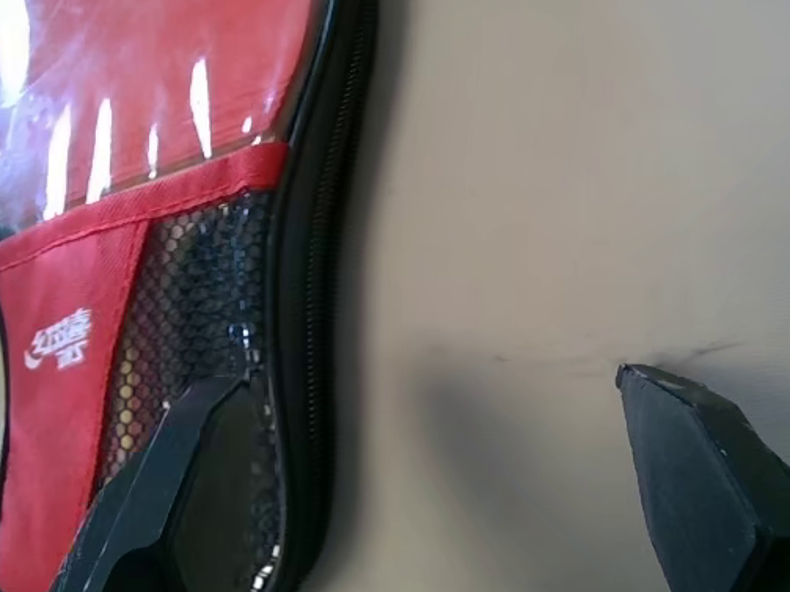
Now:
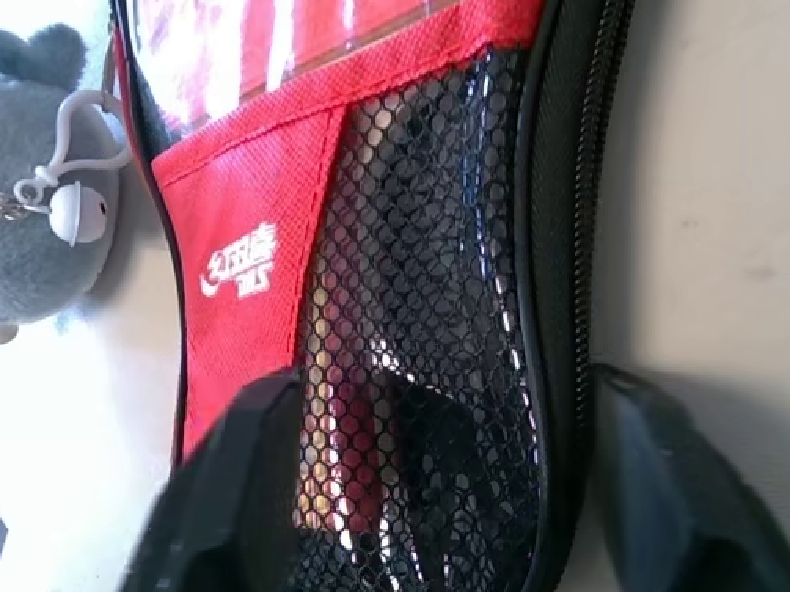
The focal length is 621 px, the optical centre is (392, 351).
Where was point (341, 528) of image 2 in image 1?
hidden
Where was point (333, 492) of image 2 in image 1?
hidden
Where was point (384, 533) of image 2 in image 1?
hidden
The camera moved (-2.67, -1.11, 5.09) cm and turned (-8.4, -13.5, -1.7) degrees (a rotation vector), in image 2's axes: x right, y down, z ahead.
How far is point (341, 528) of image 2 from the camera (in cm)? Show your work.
Same point in image 1: hidden, so can't triangulate
Depth ≈ 13.8 cm
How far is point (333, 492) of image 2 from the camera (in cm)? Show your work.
Same point in image 1: hidden, so can't triangulate
Depth ≈ 13.8 cm
